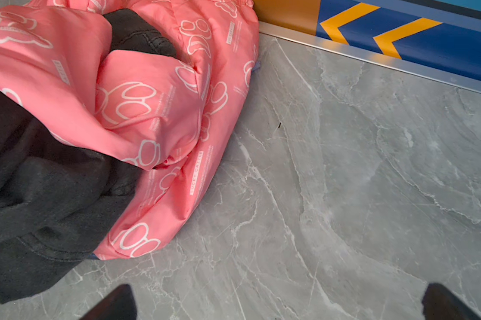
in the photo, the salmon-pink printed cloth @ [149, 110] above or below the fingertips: Above.
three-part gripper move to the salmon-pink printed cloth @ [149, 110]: 9.8 cm to the left, 0.1 cm up, 14.8 cm forward.
